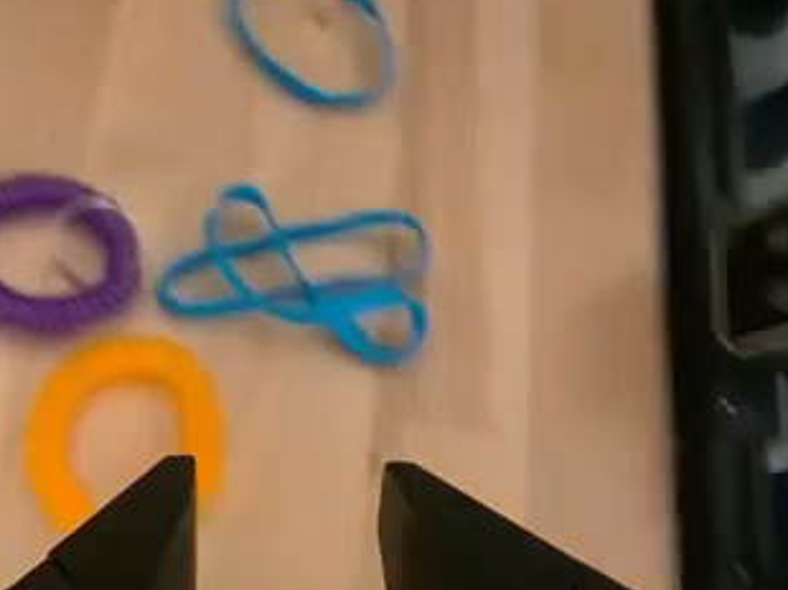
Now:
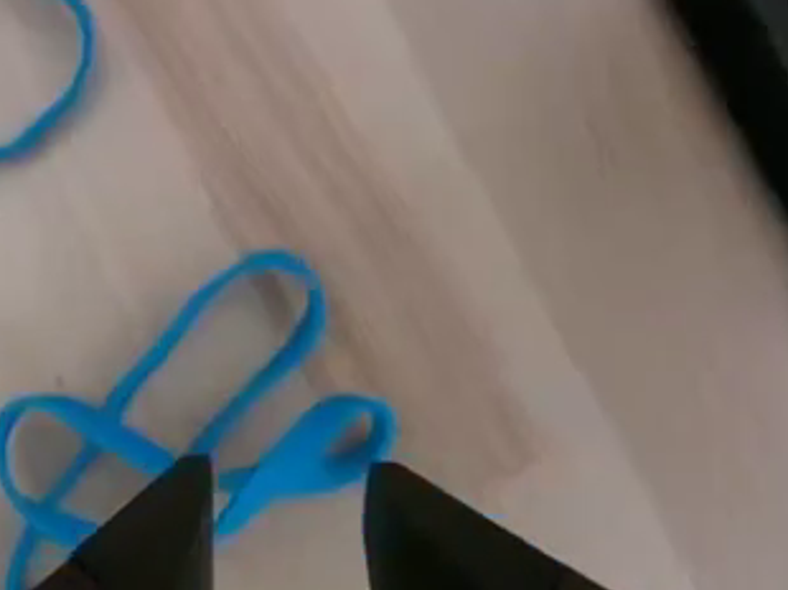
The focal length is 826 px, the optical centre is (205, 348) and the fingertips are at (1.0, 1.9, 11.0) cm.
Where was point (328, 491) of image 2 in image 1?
[361, 357]
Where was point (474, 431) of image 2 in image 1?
[456, 390]
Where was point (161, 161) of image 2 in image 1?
[383, 150]
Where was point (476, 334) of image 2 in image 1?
[485, 343]
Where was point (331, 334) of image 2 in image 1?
[412, 282]
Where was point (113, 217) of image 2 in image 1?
[344, 156]
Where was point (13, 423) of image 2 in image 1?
[233, 202]
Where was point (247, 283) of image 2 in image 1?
[381, 236]
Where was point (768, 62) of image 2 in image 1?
[703, 329]
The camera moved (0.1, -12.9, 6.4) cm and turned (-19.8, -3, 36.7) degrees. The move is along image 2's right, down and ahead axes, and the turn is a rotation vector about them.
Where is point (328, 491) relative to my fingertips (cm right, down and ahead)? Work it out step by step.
Same point in image 1: (361, 357)
Lens distortion: small
With the camera's turn undone = (361, 357) rotated by (19.8, 3, -36.7) degrees = (295, -42)
Disparity in y = -42 - 491 = -533 px
Pixels from centre = -42 - 348 = -390 px
Depth = (focal length × move down - pixels from centre × move ahead) / disparity = (826 × (-12.9) - (-390) × 6.4) / (-533) = (-10655.4 - (-2496)) / (-533) = -8159.4 / (-533) = 15.3 cm
Right of the camera = (x - centre x) × depth / focal length = (328 - 205) × 15.3 / 826 = 2.3 cm
Down from the camera = (y - centre y) × depth / focal length = (491 - 348) × 15.3 / 826 = 2.6 cm
From the fingertips = (right, down, depth) - fingertips = (2.3, 2.6, 15.3) - (1.0, 1.9, 11.0) = (1.3, 0.7, 4.3) cm
Would the fingertips close on that exact spot? no
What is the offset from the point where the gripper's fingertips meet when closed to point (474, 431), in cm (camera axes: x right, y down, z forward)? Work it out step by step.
Same point in image 1: (456, 390)
Lens distortion: small
With the camera's turn undone = (456, 390) rotated by (19.8, 3, -36.7) degrees = (401, -78)
Disparity in y = -78 - 431 = -509 px
Pixels from centre = -78 - 348 = -426 px
Depth = (focal length × move down - pixels from centre × move ahead) / disparity = (826 × (-12.9) - (-426) × 6.4) / (-509) = (-10655.4 - (-2726.4)) / (-509) = -7929 / (-509) = 15.6 cm
Right of the camera = (x - centre x) × depth / focal length = (474 - 205) × 15.6 / 826 = 5.1 cm
Down from the camera = (y - centre y) × depth / focal length = (431 - 348) × 15.6 / 826 = 1.6 cm
From the fingertips = (right, down, depth) - fingertips = (5.1, 1.6, 15.6) - (1.0, 1.9, 11.0) = (4.1, -0.3, 4.6) cm
Would the fingertips close on that exact spot? no
